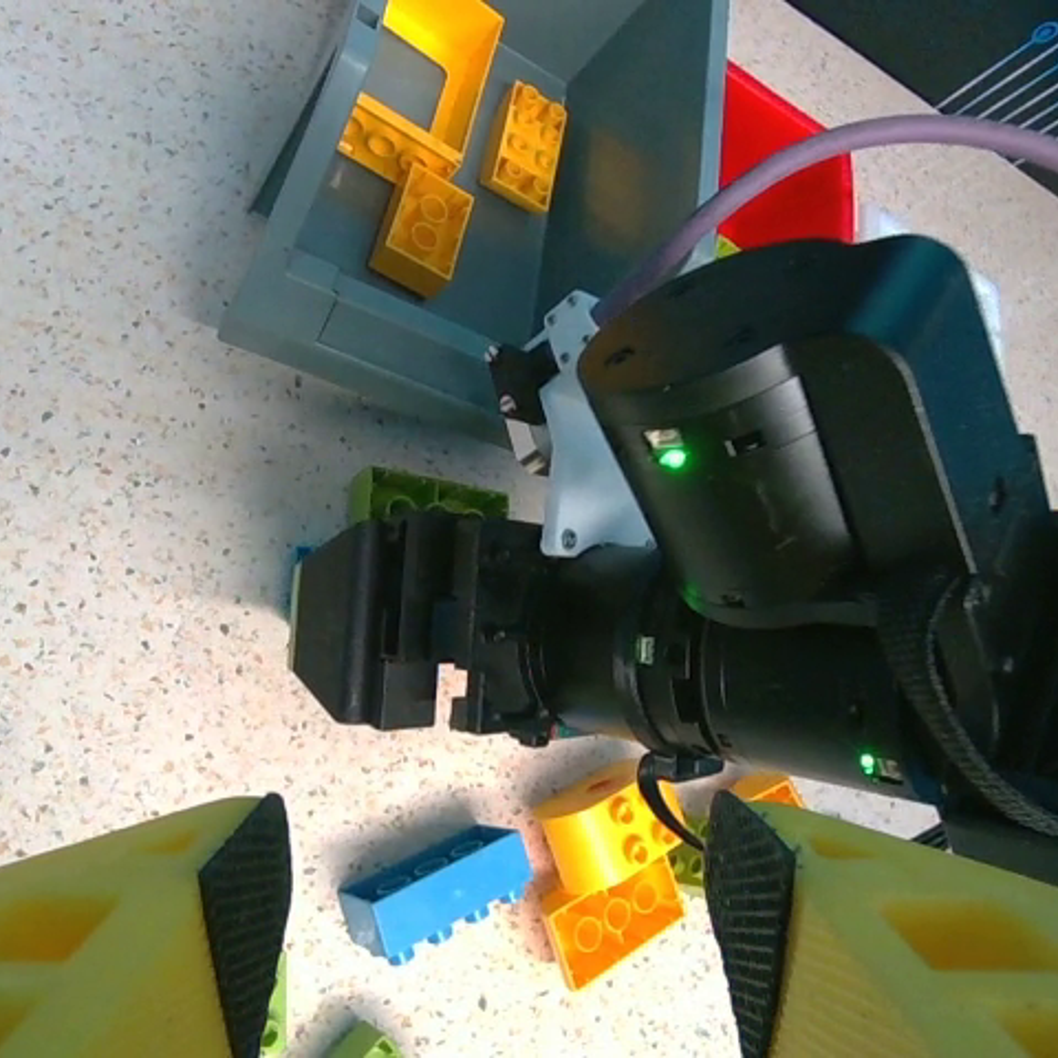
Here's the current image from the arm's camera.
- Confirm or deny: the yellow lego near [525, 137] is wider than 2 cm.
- Yes
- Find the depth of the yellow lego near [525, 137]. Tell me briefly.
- 41.3 cm.
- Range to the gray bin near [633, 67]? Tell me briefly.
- Estimated at 40.4 cm.
